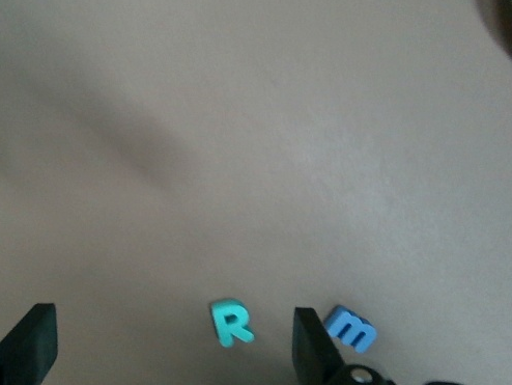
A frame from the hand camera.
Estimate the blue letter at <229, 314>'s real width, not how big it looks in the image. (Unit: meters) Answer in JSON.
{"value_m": 0.026}
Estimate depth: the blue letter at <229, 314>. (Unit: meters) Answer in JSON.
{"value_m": 0.303}
